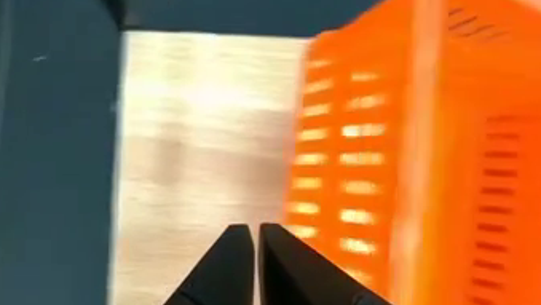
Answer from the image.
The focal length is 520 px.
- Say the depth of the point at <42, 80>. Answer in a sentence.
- The depth is 26.7 centimeters.
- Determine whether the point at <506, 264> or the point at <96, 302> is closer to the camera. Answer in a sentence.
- Pretty sure it's the point at <506, 264>.
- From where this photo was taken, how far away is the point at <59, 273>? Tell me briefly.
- Somewhere near 25.9 centimeters.
